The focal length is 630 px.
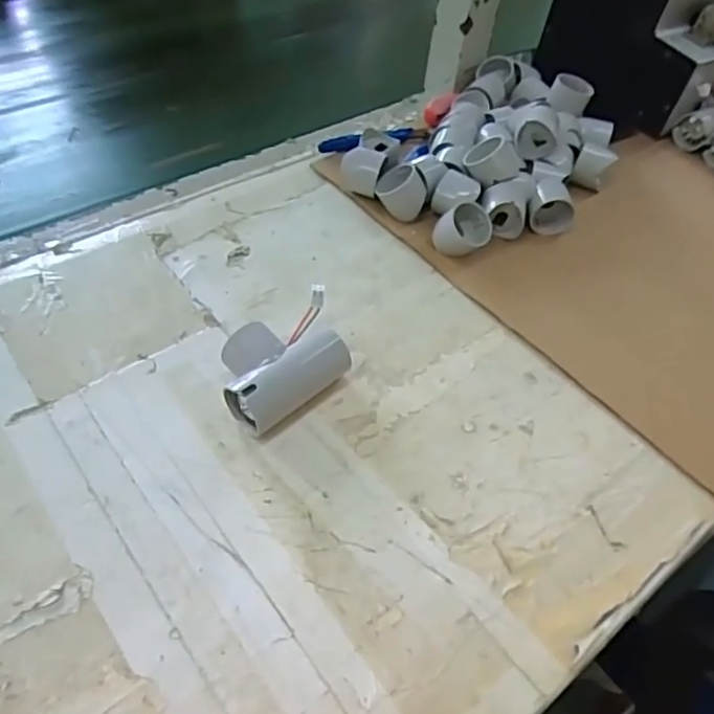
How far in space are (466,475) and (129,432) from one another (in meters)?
0.199

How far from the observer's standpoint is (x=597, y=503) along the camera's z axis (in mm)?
370

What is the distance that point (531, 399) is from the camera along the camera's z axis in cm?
41.1

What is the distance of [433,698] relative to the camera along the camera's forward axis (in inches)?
11.80

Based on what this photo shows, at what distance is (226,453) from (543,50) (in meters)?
0.568

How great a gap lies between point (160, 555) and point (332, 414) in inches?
5.00

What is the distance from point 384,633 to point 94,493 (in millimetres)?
171

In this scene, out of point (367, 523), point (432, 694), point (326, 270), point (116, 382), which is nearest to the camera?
point (432, 694)

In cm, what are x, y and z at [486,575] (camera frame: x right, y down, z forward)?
(6.9, 11.6, 33.6)

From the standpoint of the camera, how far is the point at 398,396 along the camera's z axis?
15.96 inches

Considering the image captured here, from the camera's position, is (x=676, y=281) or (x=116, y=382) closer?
(x=116, y=382)

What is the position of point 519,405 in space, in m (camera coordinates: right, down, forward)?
(0.105, 0.031, 0.407)

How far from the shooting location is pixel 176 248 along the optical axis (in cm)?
46.5

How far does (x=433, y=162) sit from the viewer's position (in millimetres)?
497

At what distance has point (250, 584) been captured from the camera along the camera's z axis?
322 millimetres

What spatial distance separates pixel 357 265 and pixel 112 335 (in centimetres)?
18.0

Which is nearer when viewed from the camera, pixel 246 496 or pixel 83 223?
pixel 246 496

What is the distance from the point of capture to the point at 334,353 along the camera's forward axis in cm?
38.5

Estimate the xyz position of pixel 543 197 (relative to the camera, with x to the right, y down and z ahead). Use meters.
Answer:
(0.147, -0.126, 0.499)

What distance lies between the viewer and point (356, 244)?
1.601 ft

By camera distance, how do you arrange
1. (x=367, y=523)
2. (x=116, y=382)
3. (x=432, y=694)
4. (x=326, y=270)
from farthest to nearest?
(x=326, y=270) > (x=116, y=382) > (x=367, y=523) > (x=432, y=694)

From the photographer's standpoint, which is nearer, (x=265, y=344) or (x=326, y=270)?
(x=265, y=344)
